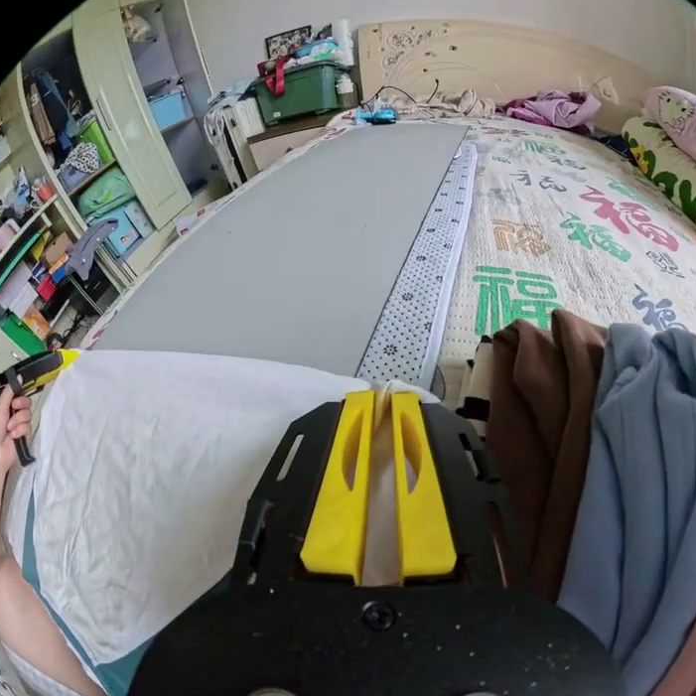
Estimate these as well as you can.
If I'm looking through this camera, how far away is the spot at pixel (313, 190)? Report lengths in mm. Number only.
545

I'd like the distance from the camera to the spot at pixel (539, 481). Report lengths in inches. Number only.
4.6

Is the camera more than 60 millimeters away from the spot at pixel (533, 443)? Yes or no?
Yes.

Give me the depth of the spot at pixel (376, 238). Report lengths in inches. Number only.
14.0

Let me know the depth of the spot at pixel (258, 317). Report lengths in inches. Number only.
12.0

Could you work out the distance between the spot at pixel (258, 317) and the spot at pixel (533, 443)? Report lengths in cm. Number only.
28.2

